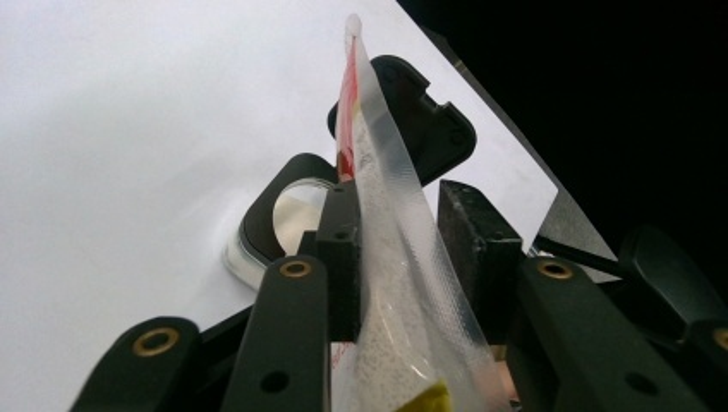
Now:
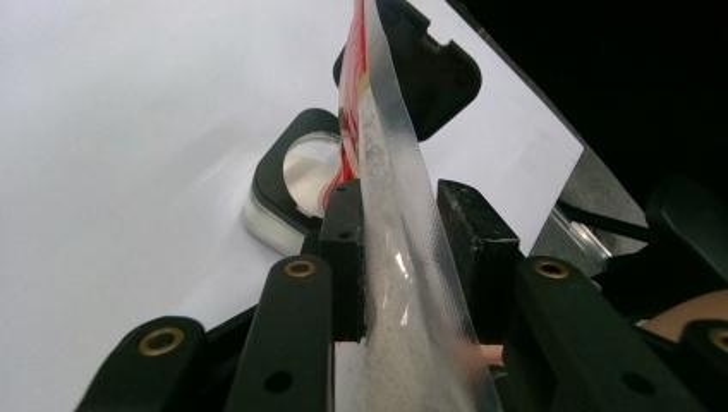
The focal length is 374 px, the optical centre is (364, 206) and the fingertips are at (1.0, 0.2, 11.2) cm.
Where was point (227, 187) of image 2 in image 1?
[209, 226]
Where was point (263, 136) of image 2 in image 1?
[249, 174]
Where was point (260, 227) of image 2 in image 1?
[242, 270]
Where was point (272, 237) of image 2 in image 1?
[254, 281]
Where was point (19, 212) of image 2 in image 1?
out of view
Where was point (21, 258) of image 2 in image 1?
out of view
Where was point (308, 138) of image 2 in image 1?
[300, 182]
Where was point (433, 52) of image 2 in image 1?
[431, 111]
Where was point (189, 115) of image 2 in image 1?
[174, 148]
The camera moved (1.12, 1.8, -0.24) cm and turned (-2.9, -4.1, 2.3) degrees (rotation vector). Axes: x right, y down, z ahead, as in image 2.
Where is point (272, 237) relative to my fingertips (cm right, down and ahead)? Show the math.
Same point in image 1: (254, 281)
Lens distortion: small
With the camera's turn undone = (254, 281) rotated by (2.9, 4.1, -2.3) degrees = (286, 264)
Shift in y = 264 - 237 = 27 px
Pixels from centre = 264 - 206 = 58 px
Depth = (focal length * move down - pixels from centre * move ahead) / shift = (374 * 1.8 - 58 * (-0.24)) / 27 = (673.2 - (-13.92)) / 27 = 687.12 / 27 = 25.4 cm
Right of the camera = (x - centre x) * depth / focal length = (272 - 364) * 25.4 / 374 = -6.2 cm
Down from the camera = (y - centre y) * depth / focal length = (237 - 206) * 25.4 / 374 = 2.1 cm
Offset = (right, down, depth) - fingertips = (-6.2, 2.1, 25.4) - (1.0, 0.2, 11.2) = (-7.2, 1.9, 14.2) cm
If I closed now, would that point be between the fingertips? no
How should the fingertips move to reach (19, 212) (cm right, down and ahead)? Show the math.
Same point in image 1: out of view, so can't triangulate
Depth by eye ≈ 22.5 cm
Right of the camera ≈ -21.0 cm
Down from the camera ≈ 0.3 cm
Offset = (right, down, depth) - fingertips = (-21.0, 0.3, 22.5) - (1.0, 0.2, 11.2) = (-22.0, 0.1, 11.3) cm
If I closed now, would that point be between the fingertips? no
